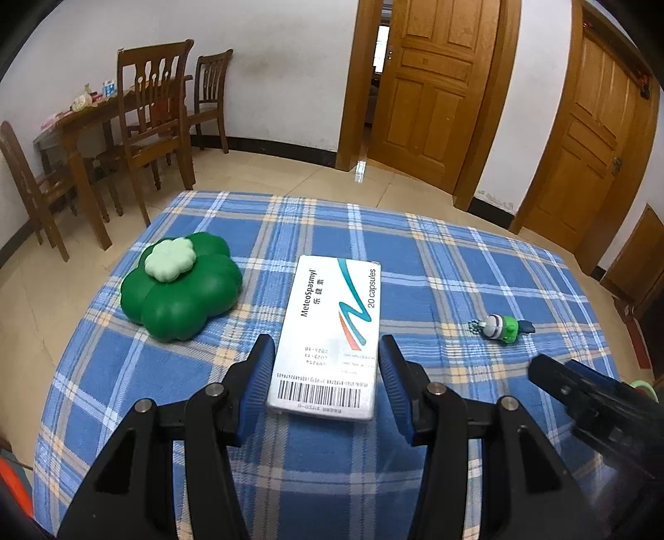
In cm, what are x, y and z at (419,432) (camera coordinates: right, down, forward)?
(2.7, 4.7, 6.2)

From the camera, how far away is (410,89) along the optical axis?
143.4cm

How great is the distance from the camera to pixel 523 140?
1.059m

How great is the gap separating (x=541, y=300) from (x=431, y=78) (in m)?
1.838

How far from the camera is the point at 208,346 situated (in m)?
0.144

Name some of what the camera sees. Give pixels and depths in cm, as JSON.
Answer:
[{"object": "white medicine box", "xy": [332, 332], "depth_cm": 12.3}, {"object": "green clover-shaped case", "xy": [183, 291], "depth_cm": 14.1}, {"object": "blue plaid tablecloth", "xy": [456, 270], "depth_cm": 22.2}]

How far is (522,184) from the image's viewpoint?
1.244 meters

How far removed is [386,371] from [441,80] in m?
1.945

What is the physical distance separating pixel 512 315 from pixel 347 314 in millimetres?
169

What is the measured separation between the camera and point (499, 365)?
0.496ft

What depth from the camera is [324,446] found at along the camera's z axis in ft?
0.366

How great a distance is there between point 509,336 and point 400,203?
1446mm

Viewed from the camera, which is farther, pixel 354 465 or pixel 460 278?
pixel 460 278

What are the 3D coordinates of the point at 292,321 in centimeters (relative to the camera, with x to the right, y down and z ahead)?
(-1.9, 2.3, 12.6)

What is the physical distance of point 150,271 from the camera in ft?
0.451

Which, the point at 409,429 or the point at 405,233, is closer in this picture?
the point at 409,429

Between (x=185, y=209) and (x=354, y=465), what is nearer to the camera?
(x=354, y=465)

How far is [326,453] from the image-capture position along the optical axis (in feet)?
0.358
